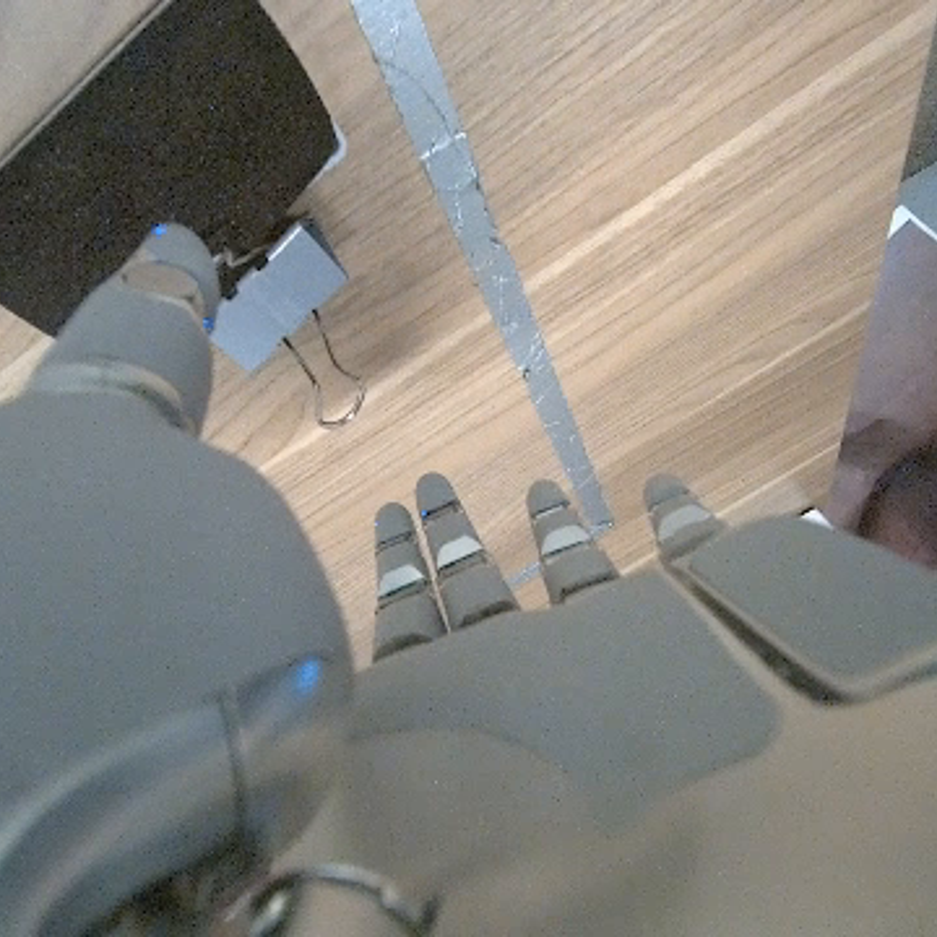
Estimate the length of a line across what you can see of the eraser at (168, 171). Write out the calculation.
Real span ~ 11.0 cm
Opposite edges: (21, 316), (293, 50)
Span in pixels = sqrt((293 - 21)**2 + (316 - 50)**2) = 380 px
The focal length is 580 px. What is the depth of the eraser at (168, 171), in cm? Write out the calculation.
Distance = focal length * real span / span in pixels = 580 * 11.0 / 380 = 16.8 cm
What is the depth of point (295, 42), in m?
0.18
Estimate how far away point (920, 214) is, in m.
1.57
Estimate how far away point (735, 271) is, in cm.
32.1
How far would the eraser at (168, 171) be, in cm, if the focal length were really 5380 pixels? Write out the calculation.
Distance = focal length * real span / span in pixels = 5380 * 11.0 / 380 = 155.7 cm
